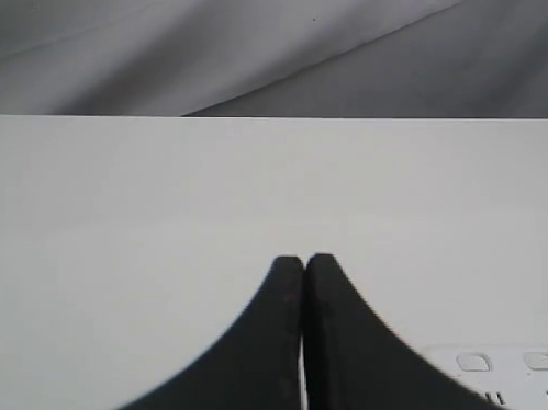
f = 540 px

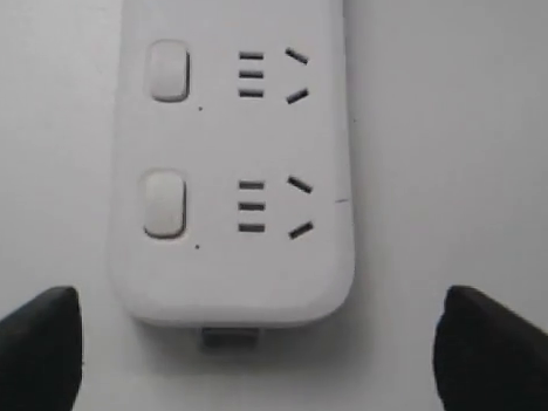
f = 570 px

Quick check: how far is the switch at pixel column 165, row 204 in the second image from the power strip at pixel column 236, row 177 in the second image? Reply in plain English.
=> Straight-line distance, the switch at pixel column 165, row 204 in the second image to the power strip at pixel column 236, row 177 in the second image: 0.9 inches.
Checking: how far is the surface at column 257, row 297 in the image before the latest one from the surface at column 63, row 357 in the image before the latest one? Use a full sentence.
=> As the crow flies, the surface at column 257, row 297 in the image before the latest one to the surface at column 63, row 357 in the image before the latest one is 12.0 inches.
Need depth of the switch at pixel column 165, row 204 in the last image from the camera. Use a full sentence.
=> The switch at pixel column 165, row 204 in the last image appears at a camera distance of 6.6 inches.
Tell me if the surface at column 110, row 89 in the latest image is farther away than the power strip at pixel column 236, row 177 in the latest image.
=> yes
